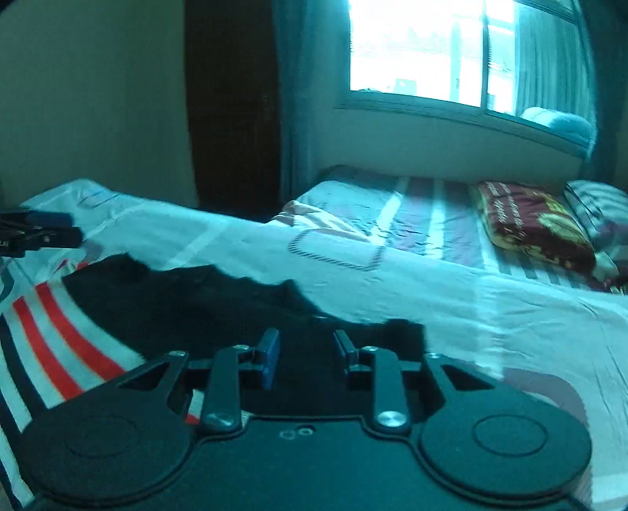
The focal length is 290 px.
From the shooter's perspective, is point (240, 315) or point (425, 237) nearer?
point (240, 315)

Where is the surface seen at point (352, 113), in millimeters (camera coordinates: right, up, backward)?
(270, 917, -1553)

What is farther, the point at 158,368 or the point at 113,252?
the point at 113,252

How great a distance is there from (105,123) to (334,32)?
155.8cm

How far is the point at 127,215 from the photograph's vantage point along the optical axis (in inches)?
17.24

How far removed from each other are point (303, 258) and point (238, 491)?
286 mm

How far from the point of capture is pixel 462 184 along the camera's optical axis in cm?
147.2

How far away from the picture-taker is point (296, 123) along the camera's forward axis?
1.583 meters

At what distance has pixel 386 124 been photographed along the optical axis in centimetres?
151.5

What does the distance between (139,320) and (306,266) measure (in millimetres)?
175

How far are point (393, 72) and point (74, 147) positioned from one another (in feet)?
6.672

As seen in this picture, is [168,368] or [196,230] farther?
[196,230]

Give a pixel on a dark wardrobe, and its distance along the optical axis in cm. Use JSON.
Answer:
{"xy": [232, 110], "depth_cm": 180.4}

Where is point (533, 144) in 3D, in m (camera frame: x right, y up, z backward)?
(1.307, 0.717, -1.196)

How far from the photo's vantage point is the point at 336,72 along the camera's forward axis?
145.5cm

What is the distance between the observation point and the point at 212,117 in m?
1.889

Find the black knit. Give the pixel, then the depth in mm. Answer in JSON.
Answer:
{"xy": [196, 302], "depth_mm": 247}

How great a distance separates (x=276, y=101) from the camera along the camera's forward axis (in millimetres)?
1667

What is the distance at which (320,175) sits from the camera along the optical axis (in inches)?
68.41
